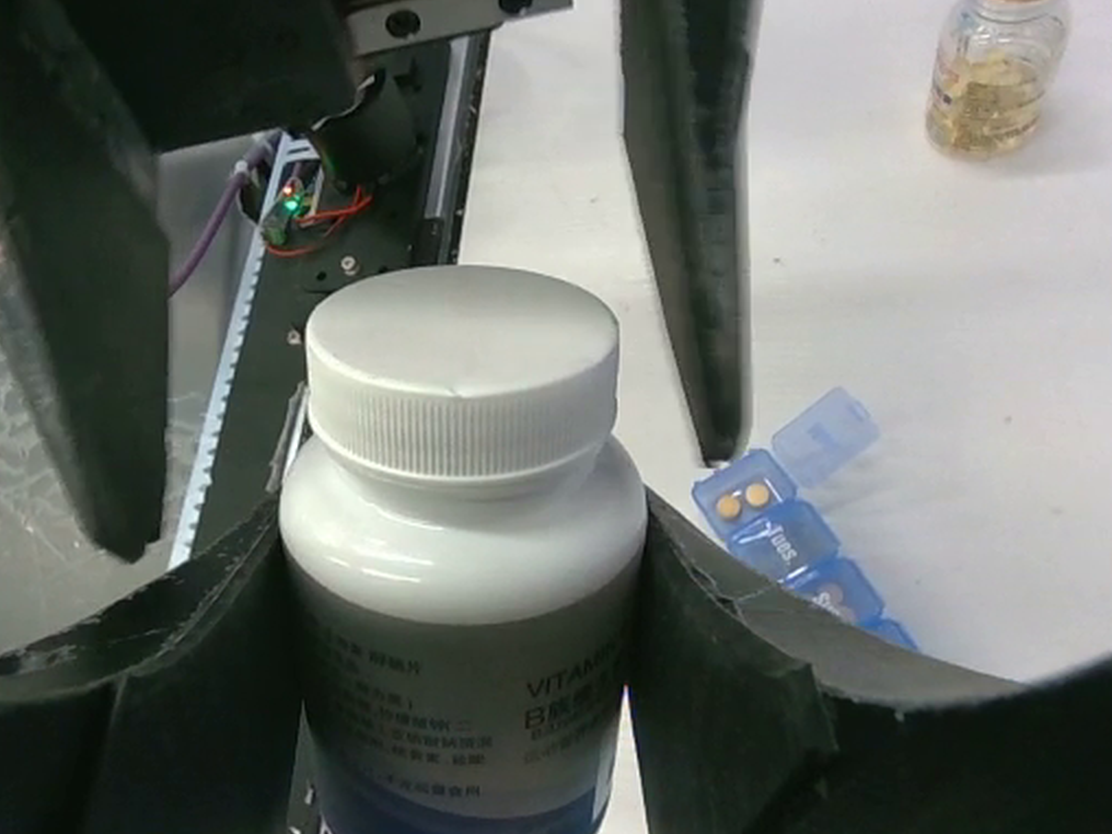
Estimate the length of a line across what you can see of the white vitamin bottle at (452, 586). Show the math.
Physical size ≈ 4.3 cm
Edge pixels: (298, 601), (638, 570)
Size in pixels = √((638 - 298)² + (601 - 570)²) = 341 px
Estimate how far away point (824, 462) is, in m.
0.353
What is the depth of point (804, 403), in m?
0.394
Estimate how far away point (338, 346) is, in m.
0.098
